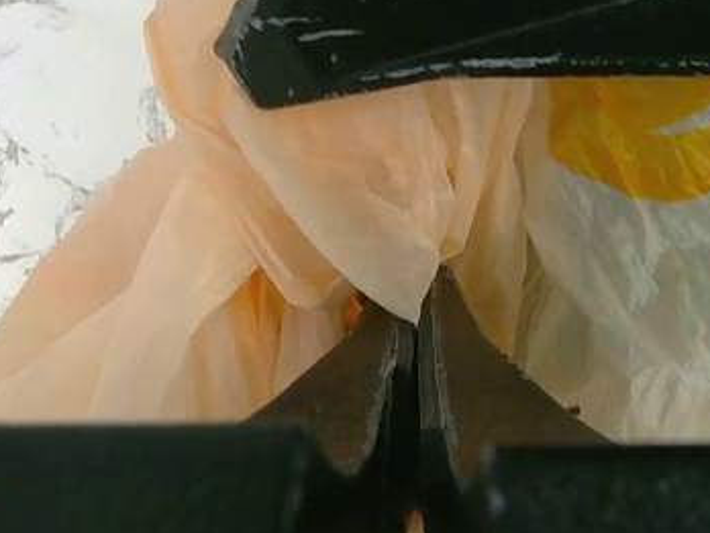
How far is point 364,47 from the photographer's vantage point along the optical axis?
0.10 metres

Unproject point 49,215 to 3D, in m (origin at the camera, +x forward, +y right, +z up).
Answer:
(0.323, -0.119, 0.021)

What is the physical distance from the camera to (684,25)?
0.293 feet

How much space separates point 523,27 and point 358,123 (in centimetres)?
3.0

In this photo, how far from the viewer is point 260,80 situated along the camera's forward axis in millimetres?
106

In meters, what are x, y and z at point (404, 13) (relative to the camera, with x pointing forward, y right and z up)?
(0.095, 0.006, 0.031)

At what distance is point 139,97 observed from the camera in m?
0.34

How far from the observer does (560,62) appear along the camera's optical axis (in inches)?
3.76

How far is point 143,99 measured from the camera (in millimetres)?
336

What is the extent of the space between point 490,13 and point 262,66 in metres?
0.03

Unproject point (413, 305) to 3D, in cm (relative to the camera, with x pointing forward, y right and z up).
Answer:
(11.7, 0.9, -0.5)

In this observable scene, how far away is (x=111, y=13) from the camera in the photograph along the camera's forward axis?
0.35 meters

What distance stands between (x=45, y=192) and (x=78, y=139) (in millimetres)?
25

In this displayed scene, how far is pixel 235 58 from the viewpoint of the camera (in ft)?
0.34

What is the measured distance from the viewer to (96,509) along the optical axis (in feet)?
0.12
